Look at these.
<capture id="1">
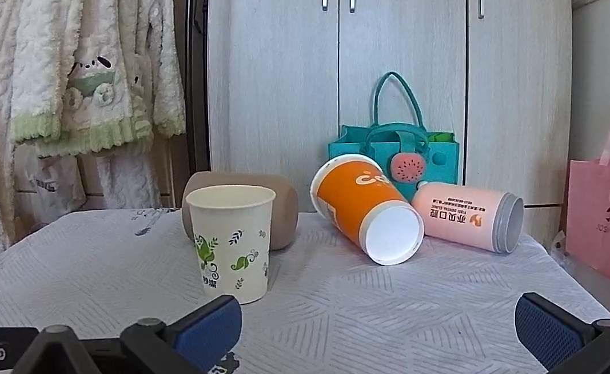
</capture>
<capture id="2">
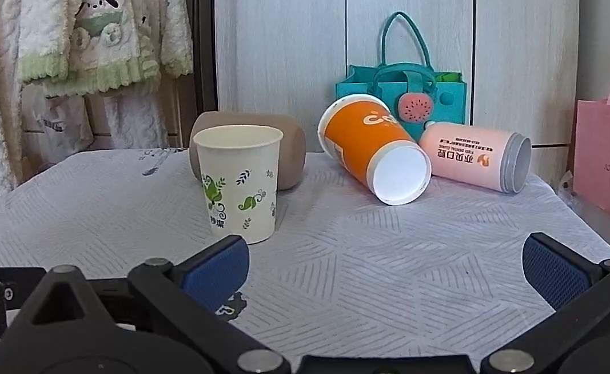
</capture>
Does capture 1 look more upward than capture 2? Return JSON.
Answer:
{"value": "yes"}
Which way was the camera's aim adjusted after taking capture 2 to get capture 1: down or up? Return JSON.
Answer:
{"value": "up"}
